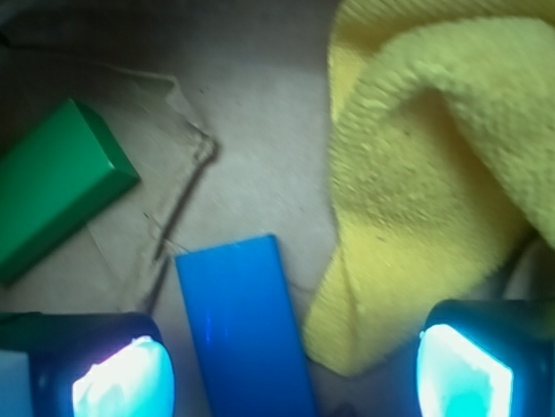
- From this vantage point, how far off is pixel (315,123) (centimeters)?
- 11.0 centimeters
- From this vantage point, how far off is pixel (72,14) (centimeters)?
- 11.2 centimeters
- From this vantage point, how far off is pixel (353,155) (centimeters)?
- 8.1 centimeters
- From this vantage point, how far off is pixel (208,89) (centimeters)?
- 11.3 centimeters
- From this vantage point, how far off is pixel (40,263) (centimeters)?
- 10.9 centimeters
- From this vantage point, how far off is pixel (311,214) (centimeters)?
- 10.7 centimeters
